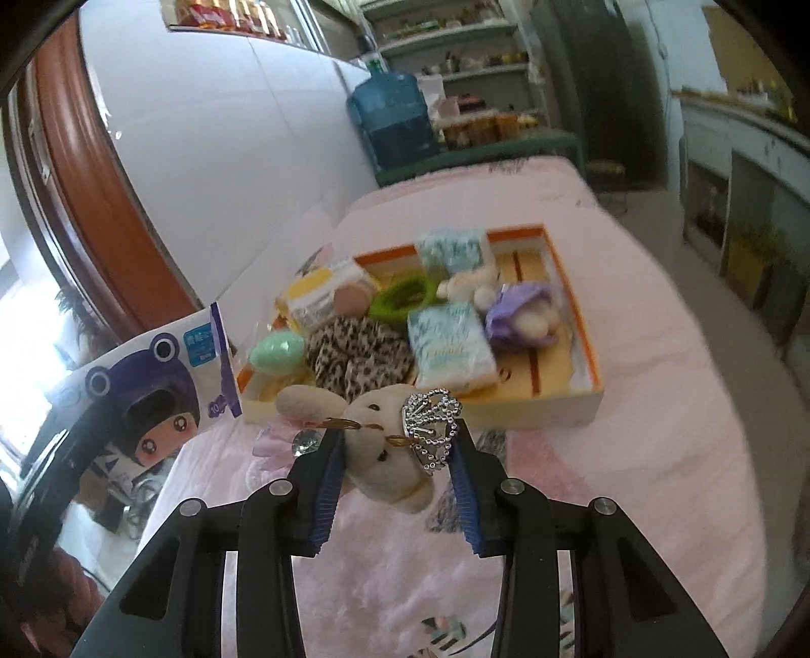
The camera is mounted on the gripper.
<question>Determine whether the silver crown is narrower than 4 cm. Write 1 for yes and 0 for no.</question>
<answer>1</answer>
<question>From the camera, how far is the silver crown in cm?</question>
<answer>~11 cm.</answer>
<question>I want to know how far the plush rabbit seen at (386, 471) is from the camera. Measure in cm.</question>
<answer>~10 cm.</answer>
